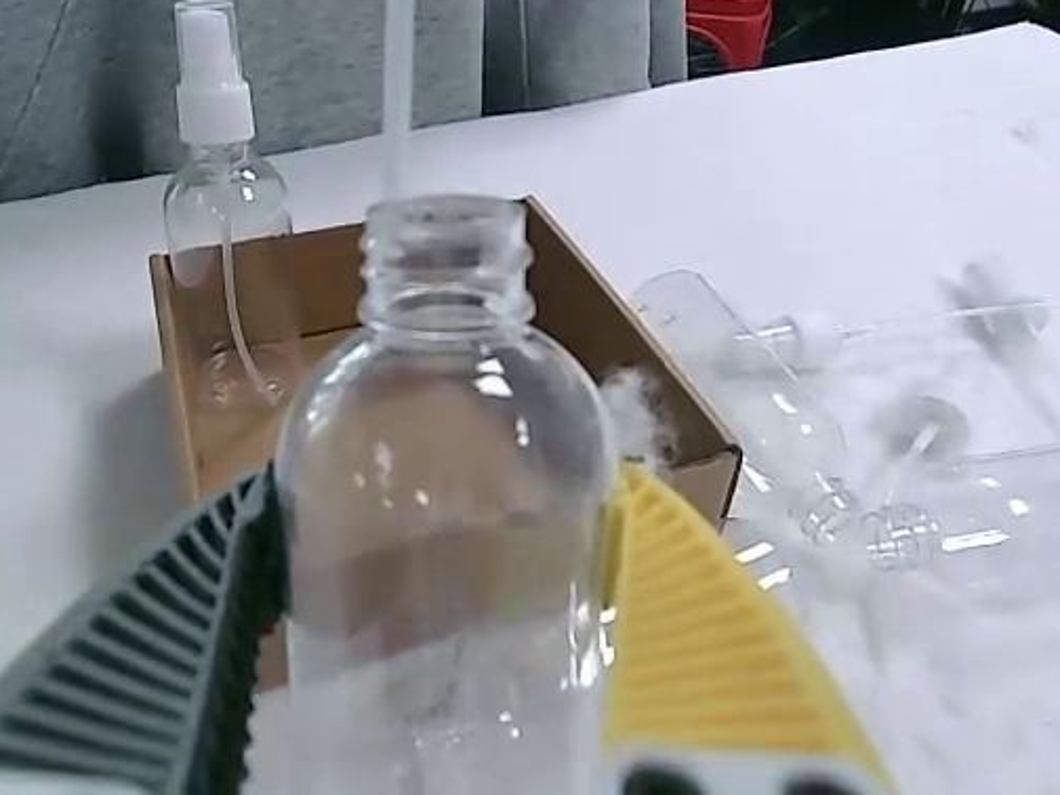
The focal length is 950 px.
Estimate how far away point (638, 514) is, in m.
0.115
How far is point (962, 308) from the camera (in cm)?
41.4
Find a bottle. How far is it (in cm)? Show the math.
Position in the image: (449, 467)
Edges: (280, 495), (606, 495)
Size in pixels = 606 - 280 = 326 px
Actual size ≈ 3.9 cm
Depth = focal length × actual size / size in pixels = 950 × 3.9 / 326 = 11.4 cm
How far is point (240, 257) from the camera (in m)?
0.352
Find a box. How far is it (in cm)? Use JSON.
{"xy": [219, 446], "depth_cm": 36.3}
